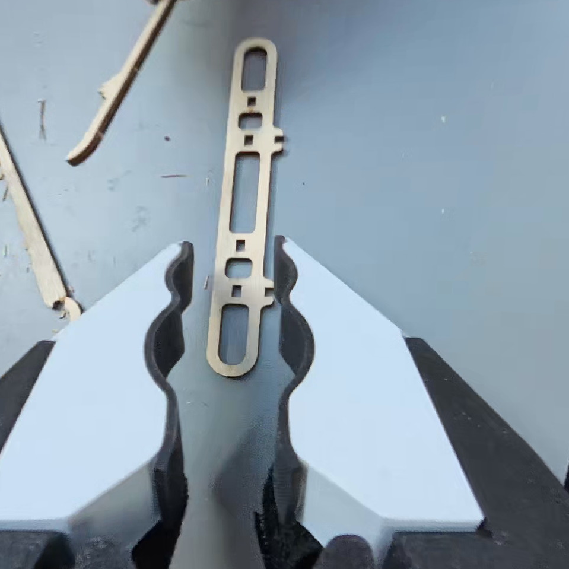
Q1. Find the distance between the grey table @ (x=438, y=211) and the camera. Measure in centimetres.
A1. 16.7 cm

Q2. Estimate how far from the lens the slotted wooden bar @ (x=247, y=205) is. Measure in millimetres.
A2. 172 mm

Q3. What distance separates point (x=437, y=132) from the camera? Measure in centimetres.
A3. 17.5 cm

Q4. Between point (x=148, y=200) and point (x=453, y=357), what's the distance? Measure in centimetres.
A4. 11.8 cm

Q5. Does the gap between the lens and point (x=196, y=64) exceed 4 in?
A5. yes

